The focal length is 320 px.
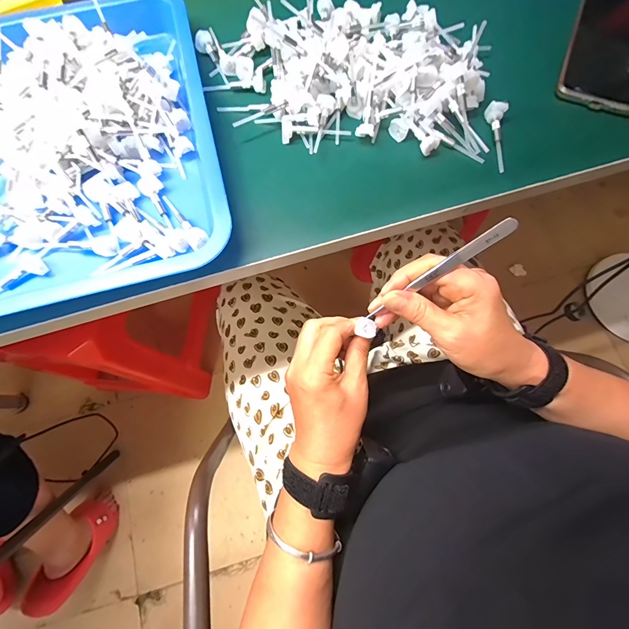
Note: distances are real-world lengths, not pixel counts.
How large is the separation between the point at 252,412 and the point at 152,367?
1.225 feet

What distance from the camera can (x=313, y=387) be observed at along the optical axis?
24.4cm

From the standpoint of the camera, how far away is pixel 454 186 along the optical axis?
29.7 centimetres

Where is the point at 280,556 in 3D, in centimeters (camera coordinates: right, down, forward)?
(-2.7, 19.4, 25.3)

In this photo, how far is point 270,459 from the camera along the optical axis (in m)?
0.43

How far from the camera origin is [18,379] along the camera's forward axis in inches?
38.26

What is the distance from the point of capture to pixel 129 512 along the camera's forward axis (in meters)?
0.89

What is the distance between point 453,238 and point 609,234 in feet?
2.84

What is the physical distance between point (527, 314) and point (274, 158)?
1096 mm

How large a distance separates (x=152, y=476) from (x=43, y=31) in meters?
0.98

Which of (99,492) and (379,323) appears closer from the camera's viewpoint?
(379,323)

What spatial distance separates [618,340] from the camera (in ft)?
3.14

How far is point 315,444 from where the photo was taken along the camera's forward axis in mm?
255

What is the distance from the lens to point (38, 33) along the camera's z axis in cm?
27.6

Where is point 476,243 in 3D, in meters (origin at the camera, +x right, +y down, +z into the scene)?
(0.112, -0.049, 0.220)

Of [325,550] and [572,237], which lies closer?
[325,550]

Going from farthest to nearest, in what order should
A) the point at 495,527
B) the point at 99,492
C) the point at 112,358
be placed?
the point at 99,492
the point at 112,358
the point at 495,527

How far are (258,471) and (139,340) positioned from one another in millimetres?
685

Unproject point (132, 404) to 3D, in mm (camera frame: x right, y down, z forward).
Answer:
(-556, 274, 968)

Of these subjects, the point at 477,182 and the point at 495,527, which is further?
the point at 477,182

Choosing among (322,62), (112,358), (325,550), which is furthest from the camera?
(112,358)

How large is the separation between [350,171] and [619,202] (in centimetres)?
121.4

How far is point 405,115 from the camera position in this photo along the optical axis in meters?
0.30
